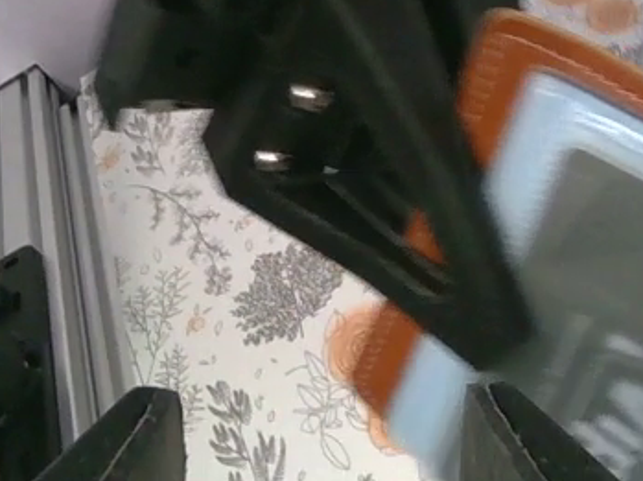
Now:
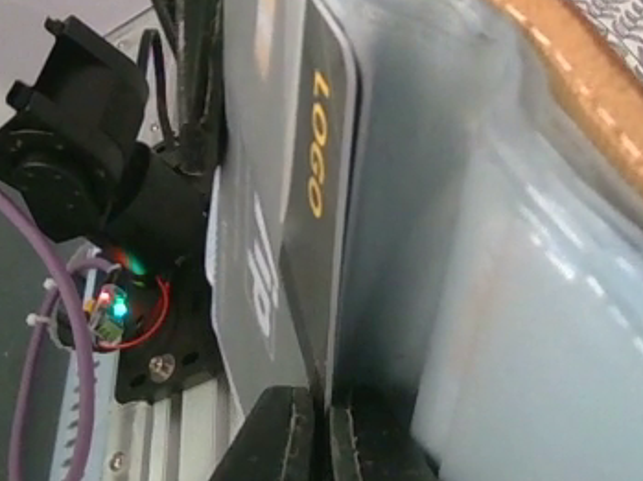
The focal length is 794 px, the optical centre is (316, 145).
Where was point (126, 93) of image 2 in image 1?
out of view
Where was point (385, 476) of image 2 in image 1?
on the gripper
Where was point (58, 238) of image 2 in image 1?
out of view
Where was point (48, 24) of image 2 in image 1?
out of view
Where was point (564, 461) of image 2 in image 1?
out of view
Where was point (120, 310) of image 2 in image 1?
out of view
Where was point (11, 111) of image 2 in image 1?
out of view
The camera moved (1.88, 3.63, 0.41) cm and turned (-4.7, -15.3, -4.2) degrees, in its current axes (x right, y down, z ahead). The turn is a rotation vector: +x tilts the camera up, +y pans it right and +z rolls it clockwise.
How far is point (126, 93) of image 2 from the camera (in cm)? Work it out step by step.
Match in image 1: out of view, so can't triangulate
Depth ≈ 41.0 cm
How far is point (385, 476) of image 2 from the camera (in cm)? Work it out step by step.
Match in image 1: it moves with the camera, so can't triangulate
Depth ≈ 6.8 cm
